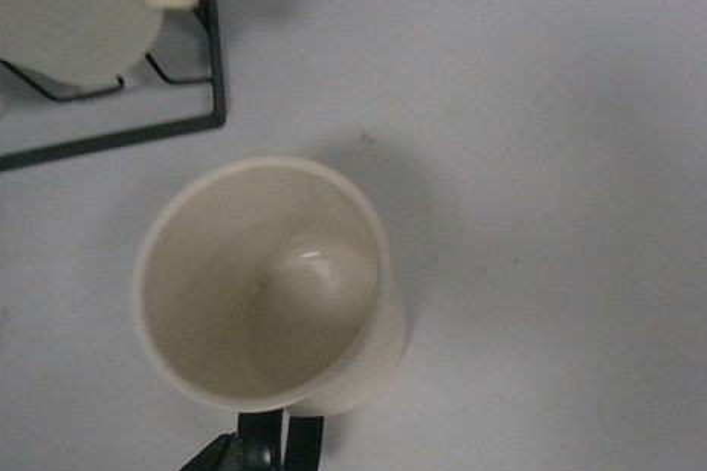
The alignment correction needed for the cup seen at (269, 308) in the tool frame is 8 centimetres left and 8 centimetres down.
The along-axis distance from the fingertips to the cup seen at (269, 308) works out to 18 centimetres.
